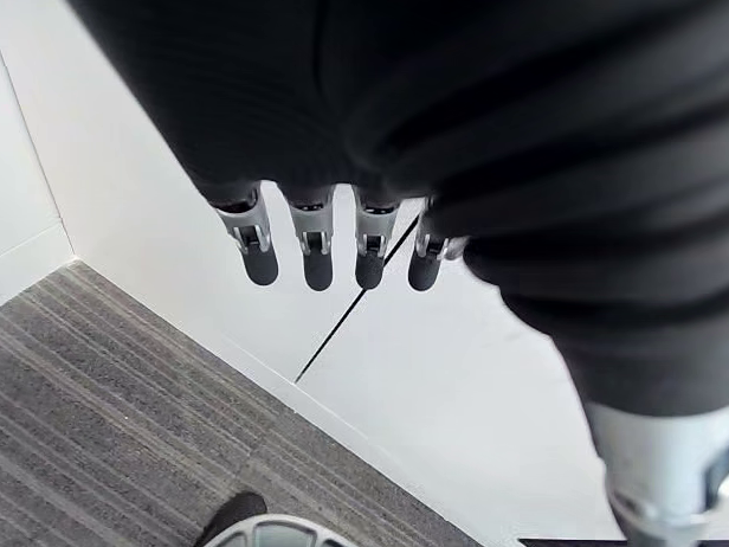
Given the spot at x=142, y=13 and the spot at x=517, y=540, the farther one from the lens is the spot at x=517, y=540.
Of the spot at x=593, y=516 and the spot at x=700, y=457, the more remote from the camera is the spot at x=593, y=516.
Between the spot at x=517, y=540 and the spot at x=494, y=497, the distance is 144 mm.
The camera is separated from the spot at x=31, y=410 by 492 mm.
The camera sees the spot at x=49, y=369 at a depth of 523 mm.
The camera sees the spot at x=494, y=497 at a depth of 490 mm.
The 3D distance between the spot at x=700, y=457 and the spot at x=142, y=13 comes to 143 mm.
